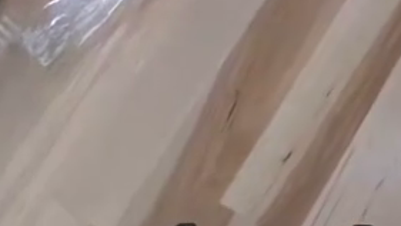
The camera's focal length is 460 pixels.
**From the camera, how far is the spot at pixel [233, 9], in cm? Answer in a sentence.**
Seen from the camera, the spot at pixel [233, 9] lies at a depth of 29.5 centimetres.

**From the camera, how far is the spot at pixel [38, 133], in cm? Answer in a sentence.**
Seen from the camera, the spot at pixel [38, 133] lies at a depth of 29.5 centimetres.

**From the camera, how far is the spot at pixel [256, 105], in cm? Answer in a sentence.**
Seen from the camera, the spot at pixel [256, 105] lies at a depth of 26.6 centimetres.

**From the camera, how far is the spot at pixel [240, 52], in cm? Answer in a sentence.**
Seen from the camera, the spot at pixel [240, 52] lies at a depth of 28.2 centimetres.

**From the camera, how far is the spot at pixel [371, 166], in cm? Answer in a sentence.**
Seen from the camera, the spot at pixel [371, 166] lies at a depth of 23.6 centimetres.

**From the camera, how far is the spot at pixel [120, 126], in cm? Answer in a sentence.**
Seen from the camera, the spot at pixel [120, 126] lies at a depth of 28.2 centimetres.

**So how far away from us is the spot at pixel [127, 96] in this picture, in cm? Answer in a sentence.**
Looking through the camera, the spot at pixel [127, 96] is about 28.9 centimetres away.

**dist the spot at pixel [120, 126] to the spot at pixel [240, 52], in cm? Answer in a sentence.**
In the real scene, the spot at pixel [120, 126] and the spot at pixel [240, 52] are separated by 8.4 centimetres, point to point.

